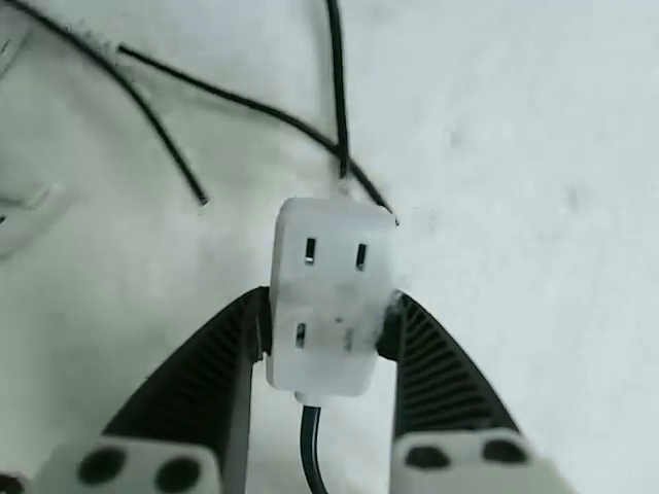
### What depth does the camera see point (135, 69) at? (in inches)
7.5

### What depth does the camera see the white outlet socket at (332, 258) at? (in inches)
4.8

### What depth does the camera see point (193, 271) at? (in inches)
8.4

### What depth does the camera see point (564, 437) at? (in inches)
8.9

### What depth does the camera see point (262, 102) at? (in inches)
7.6

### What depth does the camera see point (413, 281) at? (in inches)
8.3

